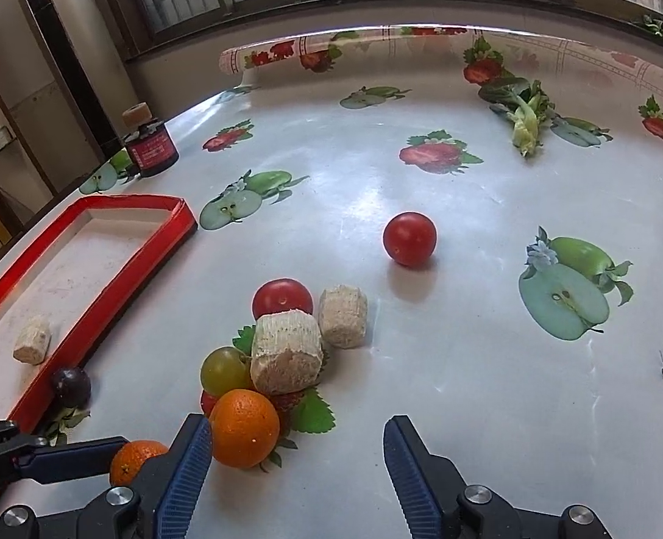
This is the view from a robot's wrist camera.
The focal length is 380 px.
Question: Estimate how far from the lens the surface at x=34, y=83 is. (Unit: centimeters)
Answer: It's about 145.0 cm away.

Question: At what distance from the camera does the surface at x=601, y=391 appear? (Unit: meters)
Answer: Looks like 0.146 m.

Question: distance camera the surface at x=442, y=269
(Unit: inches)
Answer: Roughly 8.7 in.

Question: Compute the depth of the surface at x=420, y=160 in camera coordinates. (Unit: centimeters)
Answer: Roughly 31.9 cm from the viewpoint.

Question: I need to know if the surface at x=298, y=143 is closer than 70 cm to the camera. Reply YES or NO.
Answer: YES

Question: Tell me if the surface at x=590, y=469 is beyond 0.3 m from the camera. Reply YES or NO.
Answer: NO

